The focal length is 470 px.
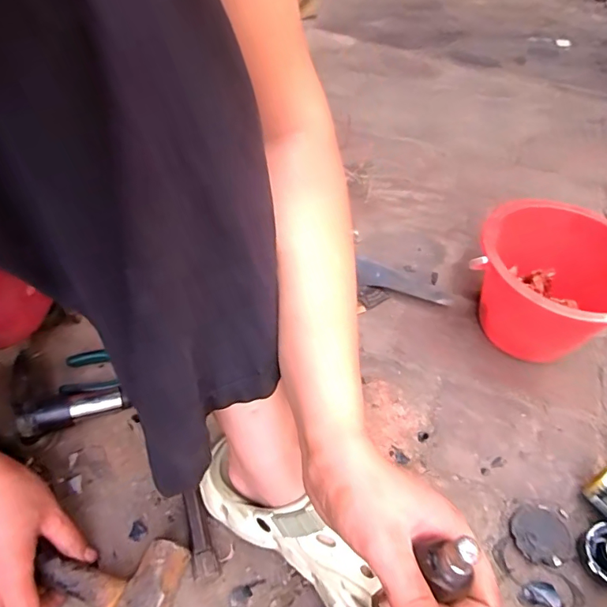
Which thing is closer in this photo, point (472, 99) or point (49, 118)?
point (49, 118)

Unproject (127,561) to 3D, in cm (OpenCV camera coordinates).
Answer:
(-16.0, 23.5, 43.2)

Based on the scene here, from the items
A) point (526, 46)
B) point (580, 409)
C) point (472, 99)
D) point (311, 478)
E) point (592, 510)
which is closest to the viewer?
point (311, 478)

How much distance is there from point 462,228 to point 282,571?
53.4 cm

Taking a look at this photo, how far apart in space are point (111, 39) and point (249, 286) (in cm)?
13.7

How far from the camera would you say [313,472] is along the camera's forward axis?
0.924 feet

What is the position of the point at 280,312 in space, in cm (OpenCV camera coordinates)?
(-1.4, 0.6, 30.2)

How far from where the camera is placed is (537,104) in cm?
98.4

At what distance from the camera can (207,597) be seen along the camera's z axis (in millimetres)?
413

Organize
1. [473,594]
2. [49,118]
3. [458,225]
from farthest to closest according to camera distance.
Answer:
[458,225]
[473,594]
[49,118]

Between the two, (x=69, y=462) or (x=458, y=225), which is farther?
(x=458, y=225)

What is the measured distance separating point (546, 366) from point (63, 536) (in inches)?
21.07

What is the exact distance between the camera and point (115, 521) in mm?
455

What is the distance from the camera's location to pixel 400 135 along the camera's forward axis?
2.853 feet

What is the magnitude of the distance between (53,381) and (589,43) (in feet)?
4.40

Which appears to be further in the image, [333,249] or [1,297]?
[1,297]

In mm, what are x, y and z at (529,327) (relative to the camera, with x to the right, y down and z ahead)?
(243, 26, 497)

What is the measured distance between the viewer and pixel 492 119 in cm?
94.7

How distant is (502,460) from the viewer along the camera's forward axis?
0.48 metres

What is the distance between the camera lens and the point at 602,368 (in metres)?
0.56

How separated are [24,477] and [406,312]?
0.44 m

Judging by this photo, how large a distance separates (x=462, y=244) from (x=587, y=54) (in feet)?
2.50

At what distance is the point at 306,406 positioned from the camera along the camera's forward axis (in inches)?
11.43
